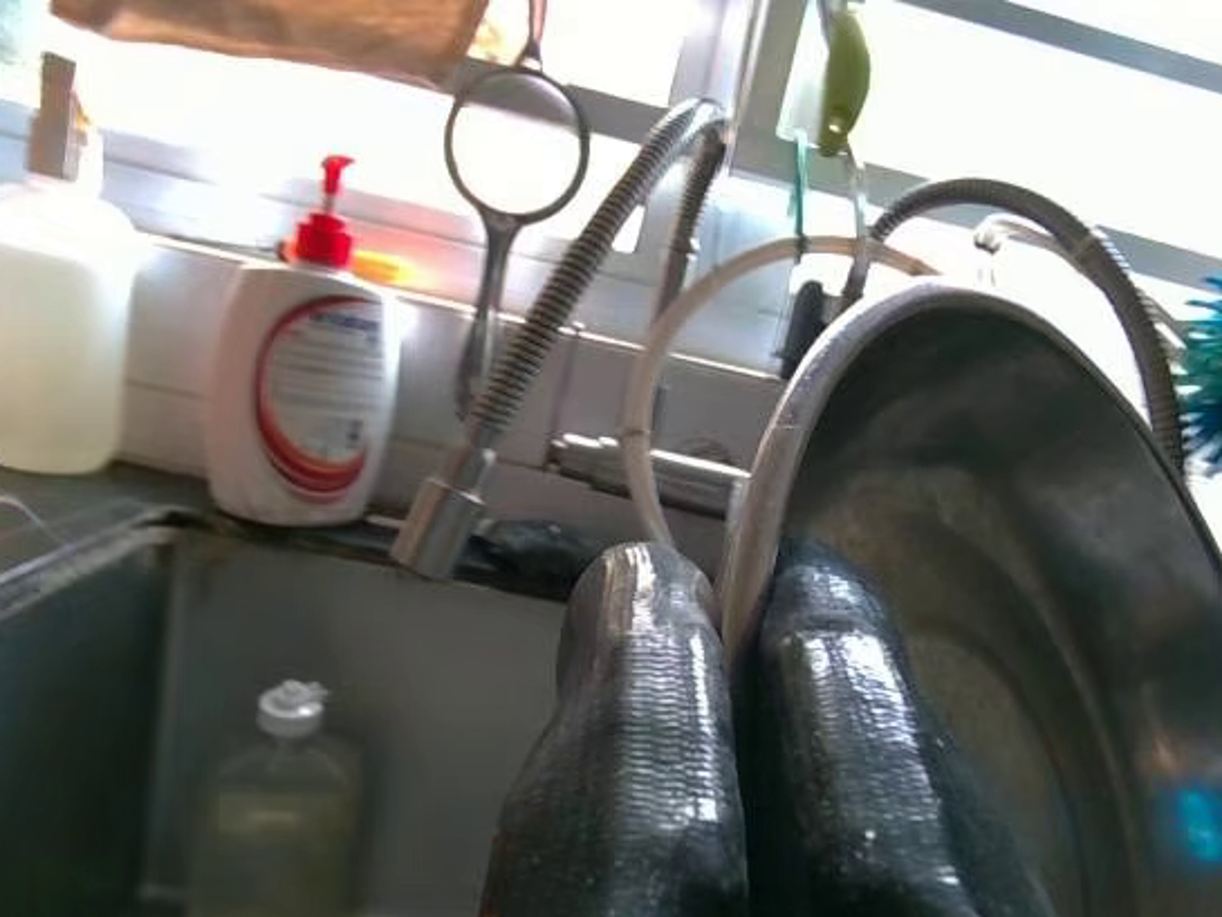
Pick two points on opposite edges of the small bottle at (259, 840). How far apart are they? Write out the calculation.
Actual span: about 7.4 cm
Edges: (197, 833), (350, 851)
Apparent span = sqrt((350 - 197)^2 + (851 - 833)^2) = 154 px
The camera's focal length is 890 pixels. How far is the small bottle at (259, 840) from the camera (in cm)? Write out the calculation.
Distance from the camera = focal length * actual span / apparent span = 890 * 7.4 / 154 = 42.8 cm
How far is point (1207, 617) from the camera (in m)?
0.203
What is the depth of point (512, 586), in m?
0.474
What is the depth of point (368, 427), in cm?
47.9
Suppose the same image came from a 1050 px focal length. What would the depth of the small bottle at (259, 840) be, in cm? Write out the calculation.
Distance from the camera = focal length * actual span / apparent span = 1050 * 7.4 / 154 = 50.5 cm
